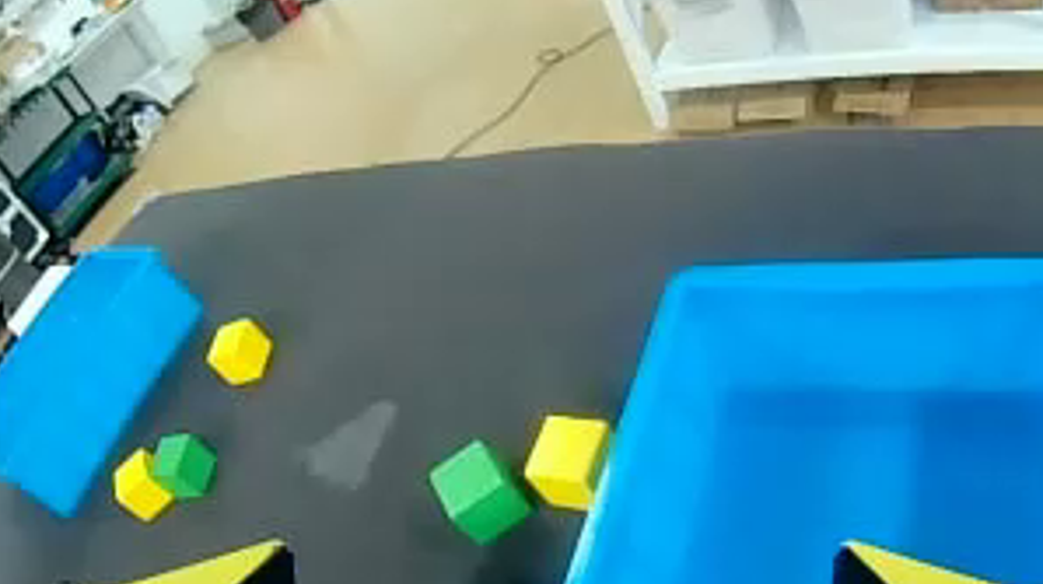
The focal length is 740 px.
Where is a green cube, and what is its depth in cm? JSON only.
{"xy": [477, 487], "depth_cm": 31.6}
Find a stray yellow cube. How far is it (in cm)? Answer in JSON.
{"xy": [243, 347], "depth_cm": 46.9}
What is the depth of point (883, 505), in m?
0.265
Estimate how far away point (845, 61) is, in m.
1.438
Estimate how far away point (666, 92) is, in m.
1.719
